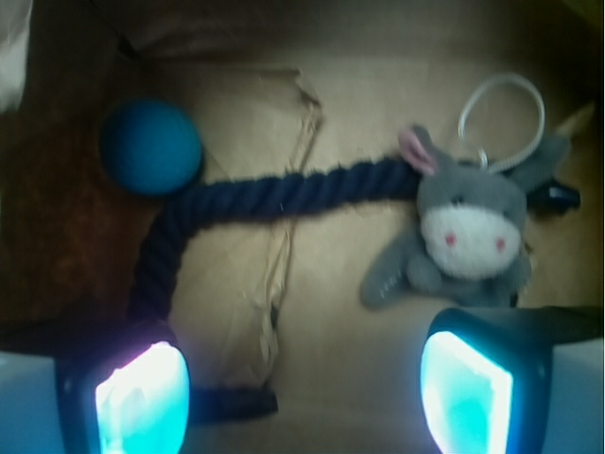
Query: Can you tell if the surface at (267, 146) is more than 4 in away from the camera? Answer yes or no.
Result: yes
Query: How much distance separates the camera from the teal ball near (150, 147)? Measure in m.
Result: Roughly 0.119 m from the viewpoint.
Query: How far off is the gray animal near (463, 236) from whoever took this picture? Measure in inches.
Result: That's 3.9 in.
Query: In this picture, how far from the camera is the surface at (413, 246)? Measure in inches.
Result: Looks like 4.6 in.
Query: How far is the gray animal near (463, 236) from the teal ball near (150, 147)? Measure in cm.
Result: approx 11.7 cm
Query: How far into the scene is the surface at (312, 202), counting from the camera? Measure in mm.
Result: The camera is 131 mm from the surface at (312, 202).
